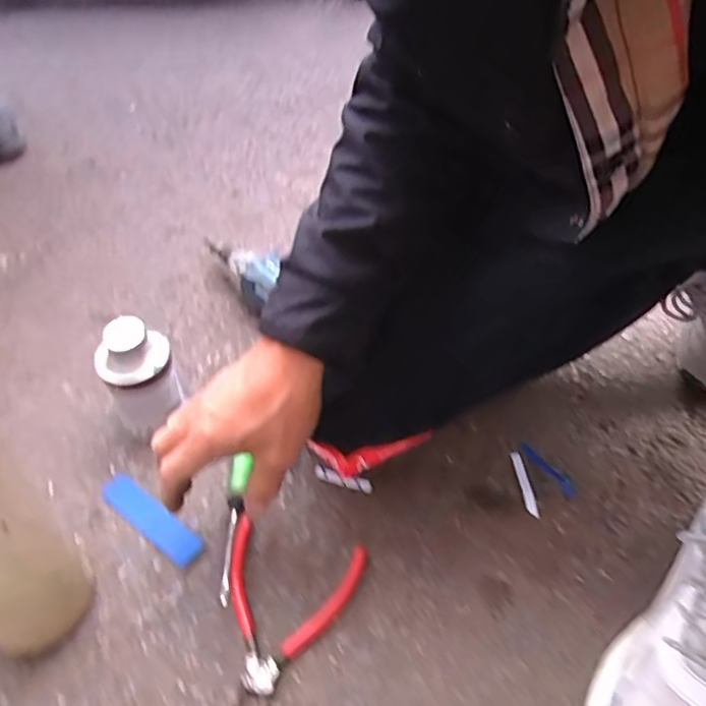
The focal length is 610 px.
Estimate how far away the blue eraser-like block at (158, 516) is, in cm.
54.2
